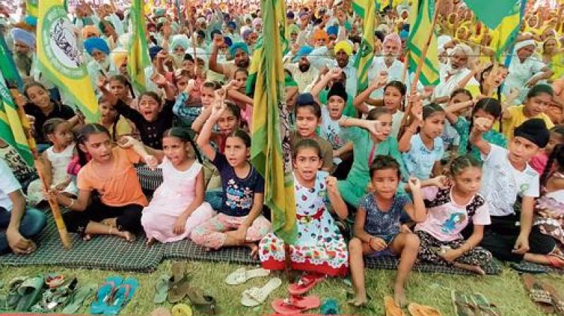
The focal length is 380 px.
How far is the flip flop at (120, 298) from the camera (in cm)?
274.2
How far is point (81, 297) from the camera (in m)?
2.713
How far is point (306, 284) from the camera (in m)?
2.818
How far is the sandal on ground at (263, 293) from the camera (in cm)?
274.6
